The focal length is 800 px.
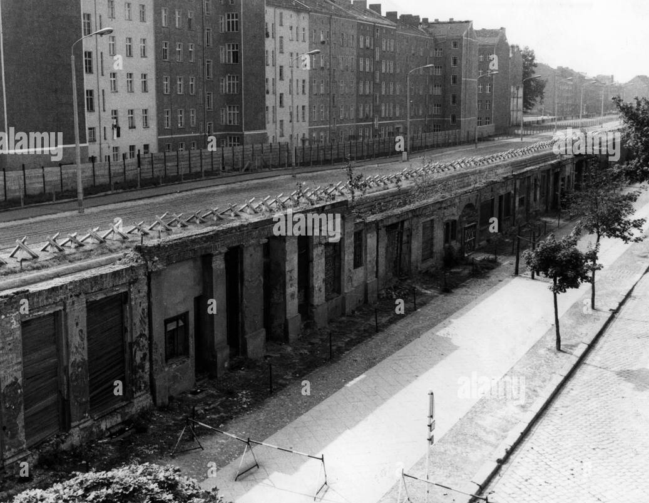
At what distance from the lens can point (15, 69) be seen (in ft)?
159

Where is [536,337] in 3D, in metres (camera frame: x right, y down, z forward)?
(7.76, 3.17, 29.68)

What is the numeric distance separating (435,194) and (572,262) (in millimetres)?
14132

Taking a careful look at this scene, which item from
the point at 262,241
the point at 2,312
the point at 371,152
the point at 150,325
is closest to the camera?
the point at 2,312

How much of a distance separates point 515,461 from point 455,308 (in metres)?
15.1

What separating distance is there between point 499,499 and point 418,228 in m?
22.9

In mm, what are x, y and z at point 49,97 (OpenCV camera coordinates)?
(-17326, -9687, 50267)

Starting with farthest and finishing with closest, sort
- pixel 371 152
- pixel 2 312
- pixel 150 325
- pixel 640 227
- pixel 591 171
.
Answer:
pixel 371 152
pixel 591 171
pixel 640 227
pixel 150 325
pixel 2 312

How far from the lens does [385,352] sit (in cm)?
2793

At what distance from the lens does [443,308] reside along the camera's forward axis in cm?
3402

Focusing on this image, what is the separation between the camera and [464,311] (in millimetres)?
33469

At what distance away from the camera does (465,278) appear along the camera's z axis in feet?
130

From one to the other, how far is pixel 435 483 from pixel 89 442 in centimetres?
844

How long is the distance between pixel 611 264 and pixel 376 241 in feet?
47.2

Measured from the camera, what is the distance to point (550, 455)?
63.9 feet

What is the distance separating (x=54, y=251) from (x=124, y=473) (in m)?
9.88

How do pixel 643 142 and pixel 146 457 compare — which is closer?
pixel 146 457

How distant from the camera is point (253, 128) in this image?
2815 inches

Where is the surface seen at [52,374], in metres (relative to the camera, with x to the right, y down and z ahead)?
(-6.33, 2.87, 18.60)

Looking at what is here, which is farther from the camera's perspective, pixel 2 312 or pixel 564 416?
pixel 564 416

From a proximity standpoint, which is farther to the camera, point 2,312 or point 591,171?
point 591,171

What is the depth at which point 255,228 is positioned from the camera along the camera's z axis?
26632 mm

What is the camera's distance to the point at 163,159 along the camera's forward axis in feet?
146
